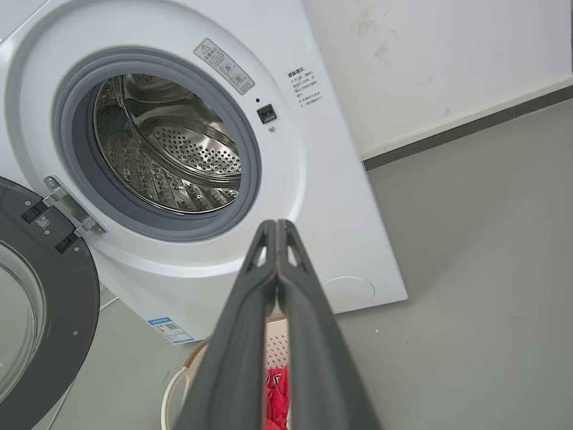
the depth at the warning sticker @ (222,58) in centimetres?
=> 37.7 centimetres
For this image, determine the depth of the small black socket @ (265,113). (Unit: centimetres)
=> 41.8 centimetres
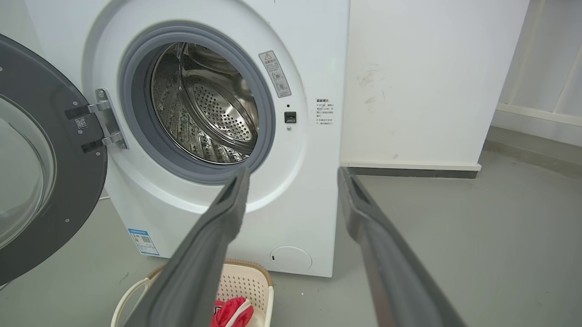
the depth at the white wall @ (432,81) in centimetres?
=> 88.2 centimetres
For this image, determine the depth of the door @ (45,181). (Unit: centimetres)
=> 41.2 centimetres
